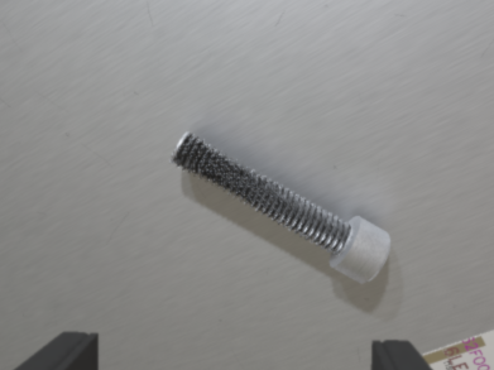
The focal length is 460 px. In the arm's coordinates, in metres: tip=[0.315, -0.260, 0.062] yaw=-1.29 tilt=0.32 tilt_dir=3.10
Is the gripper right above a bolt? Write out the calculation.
Bolt: at (345, 241)
Where the gripper would land: (284, 173)
Offset right in the picture ≈ 0.035 m
Offset up in the picture ≈ -0.026 m
Picture right, in the arm's axes = (cos(yaw), sin(yaw)) = (cos(-1.29), sin(-1.29)) = (0.277, -0.961)
Picture up, in the arm's axes = (-sin(yaw), cos(yaw)) = (0.961, 0.277)
Move = offset right · picture right + offset up · picture up = 0.035 · (0.277, -0.961) + (-0.026) · (0.961, 0.277) = (-0.015, -0.041) m
Target = tip + move = (0.315, -0.260) + (-0.015, -0.041) = (0.300, -0.301) m
Length of the move = √((-0.015)² + (-0.041)²) = 0.044 m
Lined up (within 0.02 m)? 0.044 ≥ 0.02, so no
